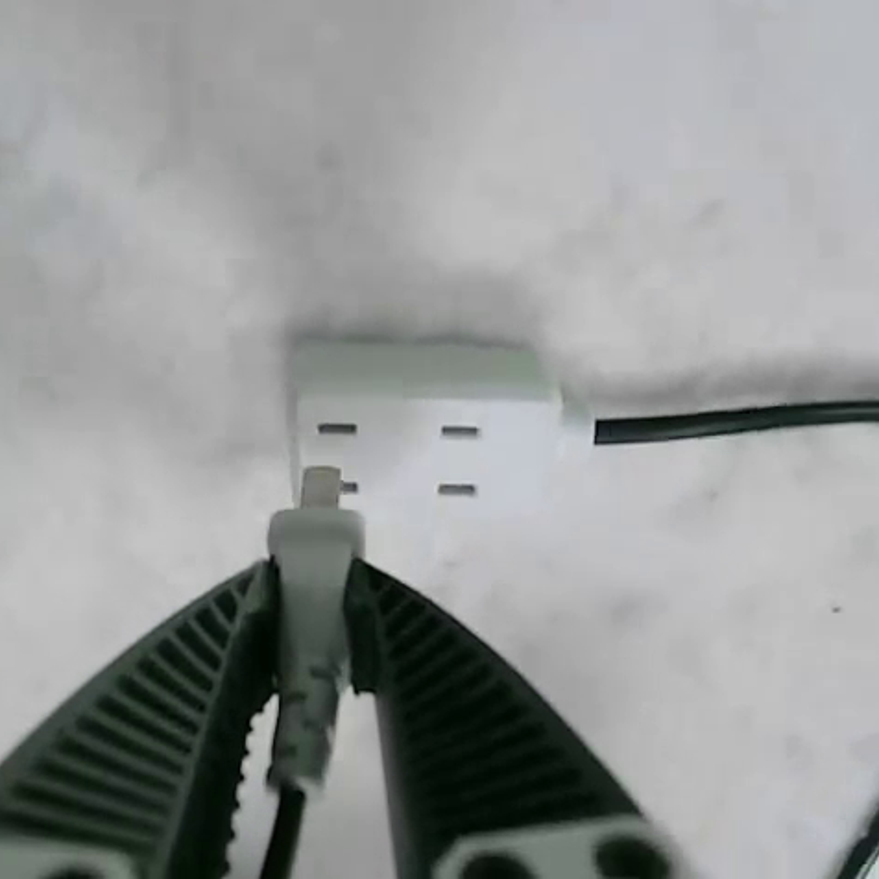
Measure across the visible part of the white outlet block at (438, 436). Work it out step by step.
True size ~ 5.1 cm
Opposite edges: (294, 436), (565, 436)
Apparent size = 565 - 294 = 271 px
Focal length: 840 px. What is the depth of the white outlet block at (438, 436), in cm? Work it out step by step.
Distance = focal length * true size / apparent size = 840 * 5.1 / 271 = 15.8 cm
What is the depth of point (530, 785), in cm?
8.5
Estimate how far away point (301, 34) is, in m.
0.135
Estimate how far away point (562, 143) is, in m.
0.138
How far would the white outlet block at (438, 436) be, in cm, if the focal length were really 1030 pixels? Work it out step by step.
Distance = focal length * true size / apparent size = 1030 * 5.1 / 271 = 19.4 cm
